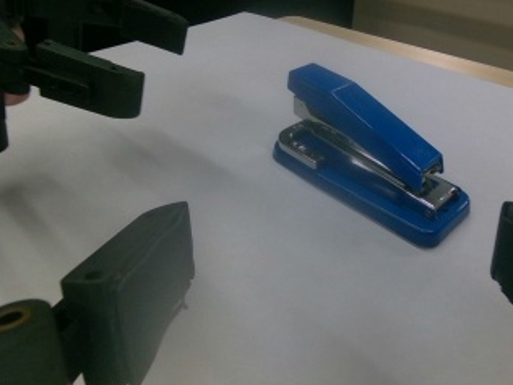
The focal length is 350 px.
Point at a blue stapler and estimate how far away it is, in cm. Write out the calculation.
Location: (351, 148)
Edges: (294, 109), (467, 213)
Apparent size = √((467 - 294)² + (213 - 109)²) = 202 px
Physical size ≈ 13.0 cm
Distance = focal length × physical size / apparent size = 350 × 13.0 / 202 = 22.5 cm
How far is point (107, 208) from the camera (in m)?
0.221
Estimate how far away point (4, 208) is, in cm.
22.4
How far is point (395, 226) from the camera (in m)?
0.197
